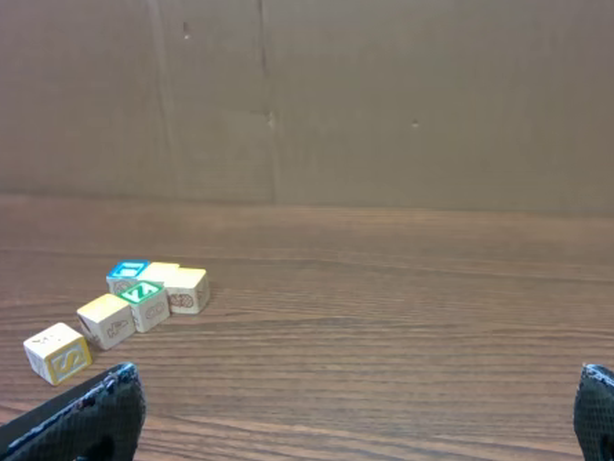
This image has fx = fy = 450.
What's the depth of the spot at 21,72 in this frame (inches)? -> The spot at 21,72 sits about 25.8 in away.
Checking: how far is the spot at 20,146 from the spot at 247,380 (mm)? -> My estimate is 575 mm.
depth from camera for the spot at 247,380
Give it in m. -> Roughly 0.350 m.
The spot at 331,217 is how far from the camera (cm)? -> I'd say 60.9 cm.
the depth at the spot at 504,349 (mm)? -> Somewhere near 356 mm.
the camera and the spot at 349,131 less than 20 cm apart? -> no
